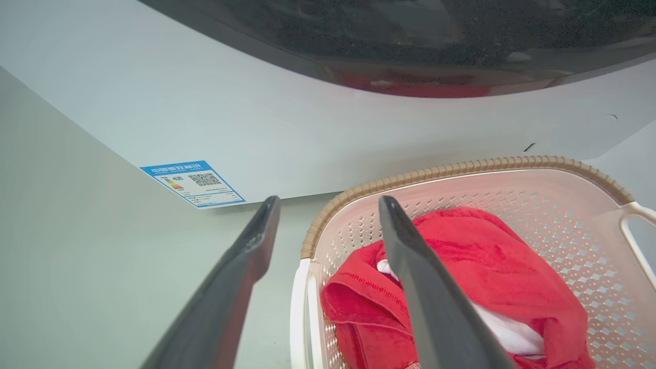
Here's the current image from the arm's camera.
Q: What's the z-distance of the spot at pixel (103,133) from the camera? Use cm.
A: That's 20.6 centimeters.
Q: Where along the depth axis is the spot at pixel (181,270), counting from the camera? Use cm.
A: 35.8 centimeters or so.
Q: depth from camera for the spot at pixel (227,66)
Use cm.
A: That's 15.5 centimeters.
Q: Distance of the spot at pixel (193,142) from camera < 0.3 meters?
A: yes
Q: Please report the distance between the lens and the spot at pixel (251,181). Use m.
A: I'd say 0.309 meters.
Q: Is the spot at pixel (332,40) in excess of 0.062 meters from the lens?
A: yes
